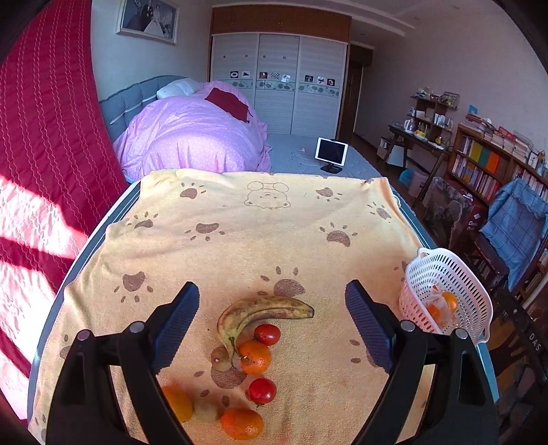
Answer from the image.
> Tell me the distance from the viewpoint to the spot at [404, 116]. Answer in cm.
Looks like 265.8 cm.
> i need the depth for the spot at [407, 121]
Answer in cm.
I'd say 207.7 cm.
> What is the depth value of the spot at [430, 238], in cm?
It's about 41.5 cm away.
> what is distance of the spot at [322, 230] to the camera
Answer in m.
Approximately 0.383 m.
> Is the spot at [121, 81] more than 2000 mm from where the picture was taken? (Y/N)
N
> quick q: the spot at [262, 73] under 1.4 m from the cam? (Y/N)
N
